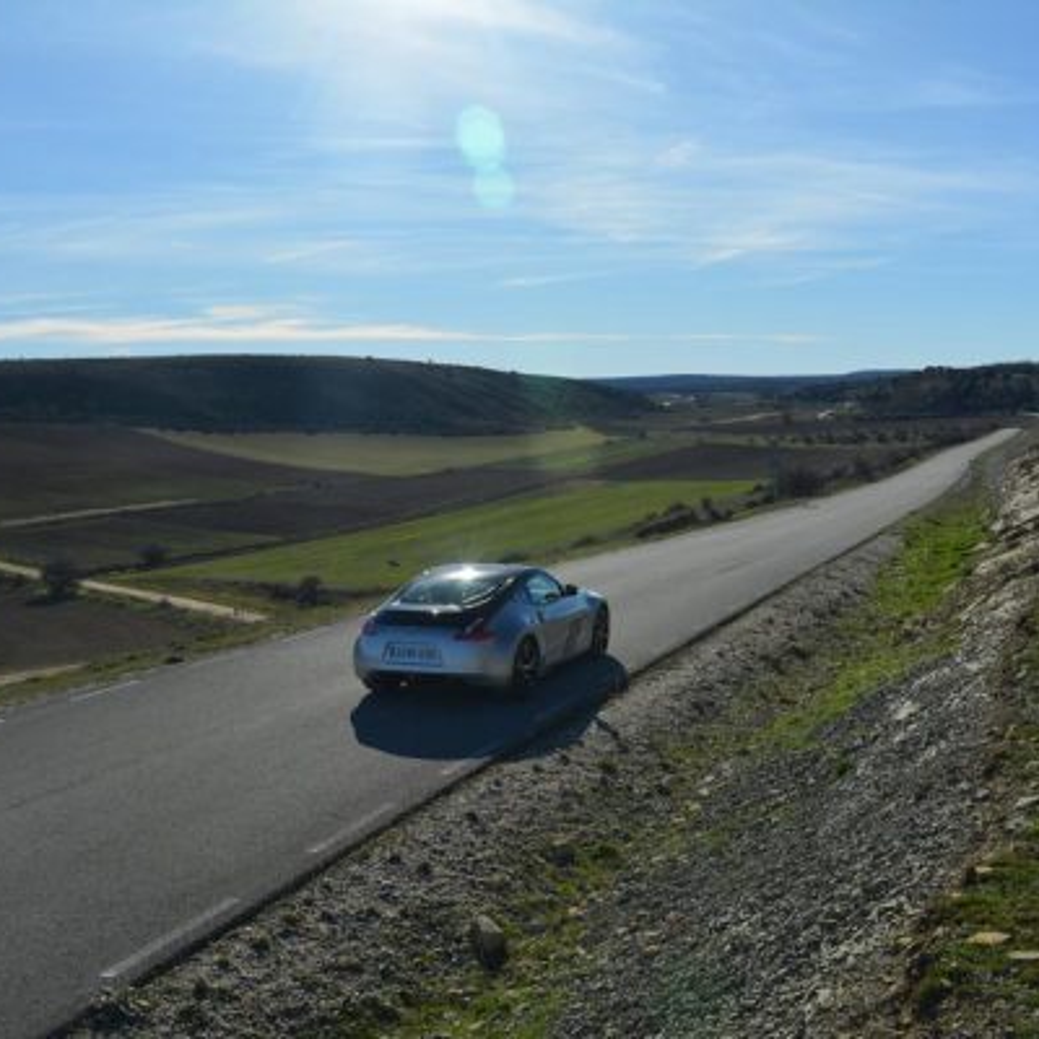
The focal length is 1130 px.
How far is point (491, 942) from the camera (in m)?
6.664
